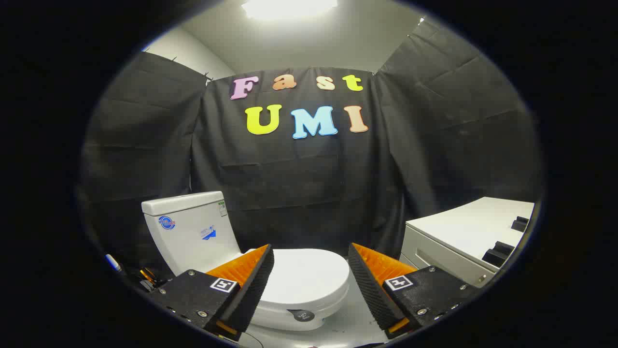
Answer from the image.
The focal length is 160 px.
Operator: When you look at this photo, can you tell me which of the two, the point at 292,218 or the point at 351,86, is positioned farther away from the camera that took it?
Robot: The point at 351,86.
Operator: I want to know how far the point at 372,100 is from the camera.
Robot: 1.298 meters.
Operator: Using depth, how far is the point at 372,100 from the point at 292,218?
Robot: 1.445 meters.
Operator: distance camera the point at 424,185
Robot: 0.821 meters.
